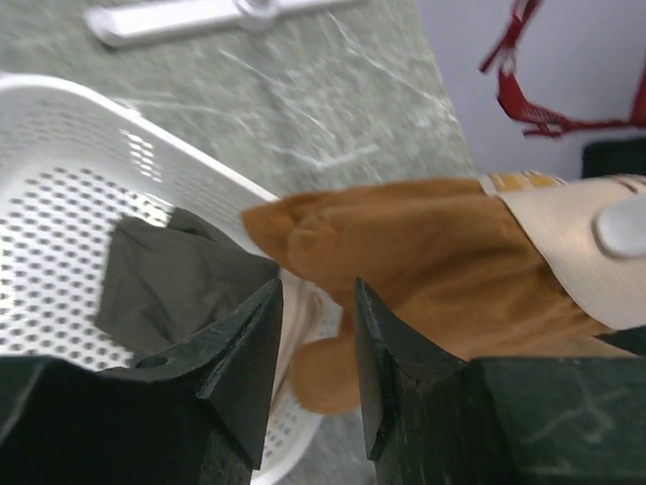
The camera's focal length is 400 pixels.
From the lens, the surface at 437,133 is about 592 millimeters away.
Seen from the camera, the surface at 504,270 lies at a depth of 162 millimeters.
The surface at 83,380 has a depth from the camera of 38 millimeters.
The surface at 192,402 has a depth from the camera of 58 millimeters.
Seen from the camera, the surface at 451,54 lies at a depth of 602 millimeters.
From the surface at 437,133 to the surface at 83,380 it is 609 millimeters.
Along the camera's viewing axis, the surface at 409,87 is 585 millimeters out.
